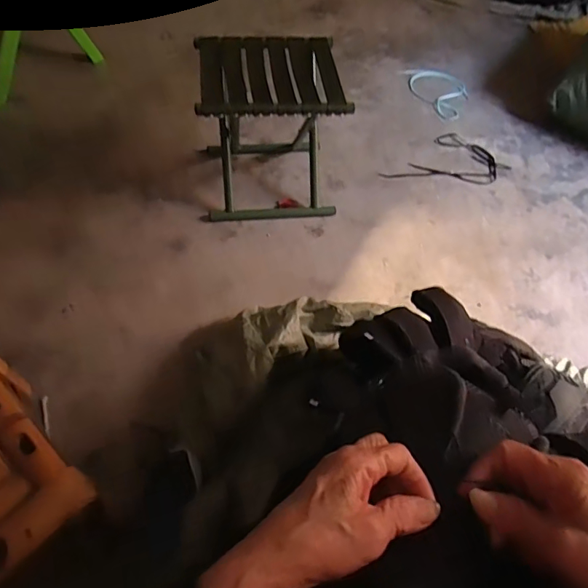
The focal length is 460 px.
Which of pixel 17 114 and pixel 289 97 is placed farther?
pixel 17 114

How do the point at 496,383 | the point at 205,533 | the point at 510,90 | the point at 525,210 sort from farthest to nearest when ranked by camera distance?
1. the point at 510,90
2. the point at 525,210
3. the point at 205,533
4. the point at 496,383

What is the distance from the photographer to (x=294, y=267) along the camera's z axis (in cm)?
103.3

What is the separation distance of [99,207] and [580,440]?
1027mm

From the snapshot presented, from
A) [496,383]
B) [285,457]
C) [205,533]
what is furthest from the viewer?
[285,457]

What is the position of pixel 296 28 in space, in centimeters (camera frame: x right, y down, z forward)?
(0.9, -95.5, 164.8)

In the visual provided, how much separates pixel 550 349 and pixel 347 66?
1067 mm

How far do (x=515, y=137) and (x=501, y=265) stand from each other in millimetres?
519

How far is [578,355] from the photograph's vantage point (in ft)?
3.13

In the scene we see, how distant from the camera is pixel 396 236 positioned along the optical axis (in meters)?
1.11

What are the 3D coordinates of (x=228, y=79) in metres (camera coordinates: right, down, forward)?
(-0.131, -0.430, 0.922)

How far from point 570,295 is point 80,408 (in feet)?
3.42

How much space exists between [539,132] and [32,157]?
4.724 feet

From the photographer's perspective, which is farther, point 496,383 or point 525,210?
point 525,210

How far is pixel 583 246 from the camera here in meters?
1.12

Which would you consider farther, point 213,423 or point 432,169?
point 432,169

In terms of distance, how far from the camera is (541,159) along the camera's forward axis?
1323mm

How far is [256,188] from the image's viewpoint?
115.8 cm

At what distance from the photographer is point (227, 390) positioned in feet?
2.46

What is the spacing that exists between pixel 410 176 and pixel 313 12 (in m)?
0.90

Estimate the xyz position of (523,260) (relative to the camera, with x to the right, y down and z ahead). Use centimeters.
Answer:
(54.8, -7.9, 109.6)

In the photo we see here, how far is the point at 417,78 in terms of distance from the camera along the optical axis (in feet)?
4.94

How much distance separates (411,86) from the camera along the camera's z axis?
1.48m
